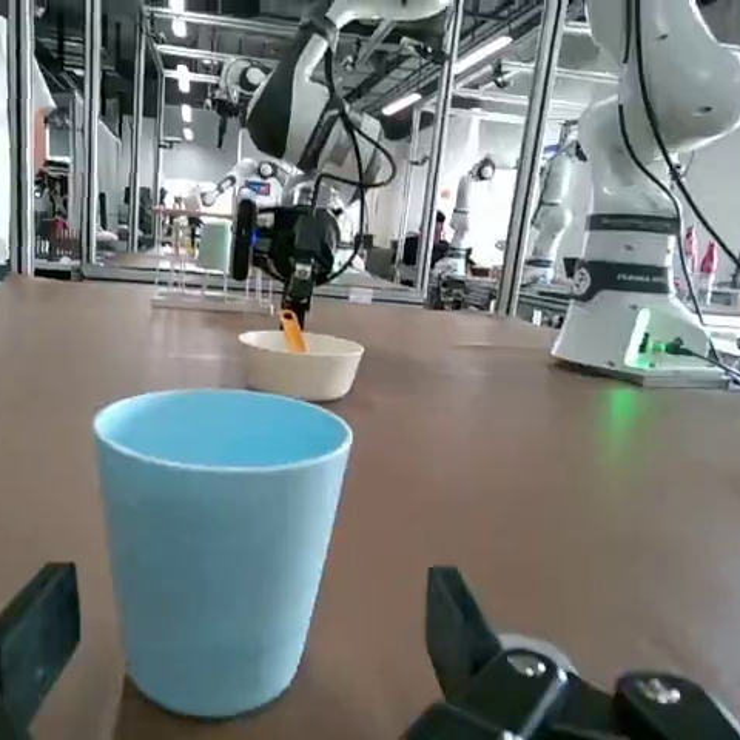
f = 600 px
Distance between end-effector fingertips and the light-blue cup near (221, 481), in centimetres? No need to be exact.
3
